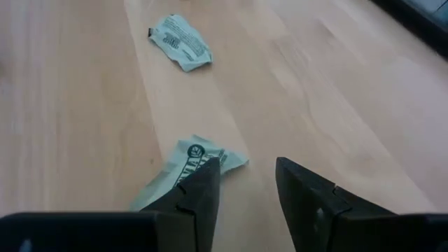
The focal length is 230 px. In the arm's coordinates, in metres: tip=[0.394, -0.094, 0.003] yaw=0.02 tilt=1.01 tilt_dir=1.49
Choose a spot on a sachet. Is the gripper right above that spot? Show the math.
Sachet: pixel (183, 169)
Where the gripper would land: (241, 177)
Offset right in the picture ≈ -0.031 m
Offset up in the picture ≈ 0.001 m
Picture right, in the arm's axes = (cos(yaw), sin(yaw)) = (cos(0.02), sin(0.02)) = (1.000, 0.020)
Picture up, in the arm's axes = (-sin(yaw), cos(yaw)) = (-0.020, 1.000)
Move = offset right * picture right + offset up * picture up = -0.031 * (1.000, 0.020) + 0.001 * (-0.020, 1.000) = (-0.031, 0.000) m
Goal = tip + move = (0.394, -0.094) + (-0.031, 0.000) = (0.363, -0.094) m
Distance to move = sqrt((-0.031)^2 + 0.000^2) = 0.031 m
Lined up (within 0.02 m)? 0.031 >= 0.02, so no
